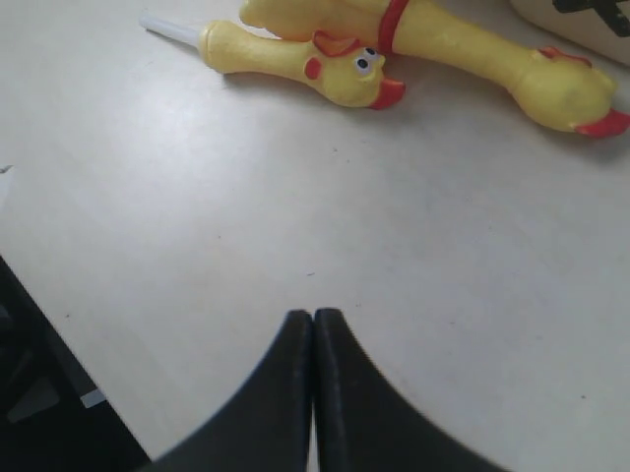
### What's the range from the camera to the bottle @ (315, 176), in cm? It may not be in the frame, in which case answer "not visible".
not visible

### At which pixel can you see a small chicken, and how far away, in cm? It may not be in the frame, in which case answer "not visible".
(336, 64), 34.0 centimetres

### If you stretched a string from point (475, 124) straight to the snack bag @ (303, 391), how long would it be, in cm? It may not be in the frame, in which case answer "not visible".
not visible

